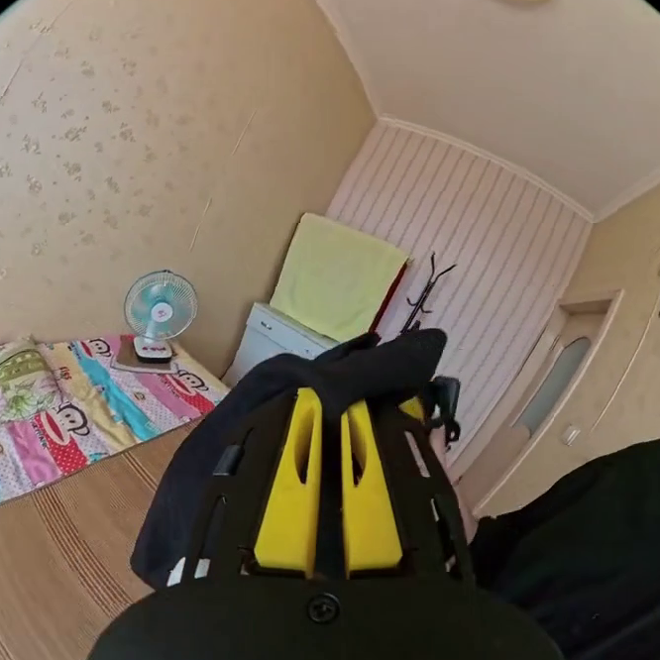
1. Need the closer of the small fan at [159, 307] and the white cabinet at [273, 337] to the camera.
The small fan
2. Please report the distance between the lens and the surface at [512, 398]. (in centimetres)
234.2 cm
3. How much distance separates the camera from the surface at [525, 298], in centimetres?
236.4 cm
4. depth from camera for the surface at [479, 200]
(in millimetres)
2541 mm
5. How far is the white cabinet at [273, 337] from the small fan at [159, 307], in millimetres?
1416 mm
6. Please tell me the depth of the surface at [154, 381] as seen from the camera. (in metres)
1.327 m
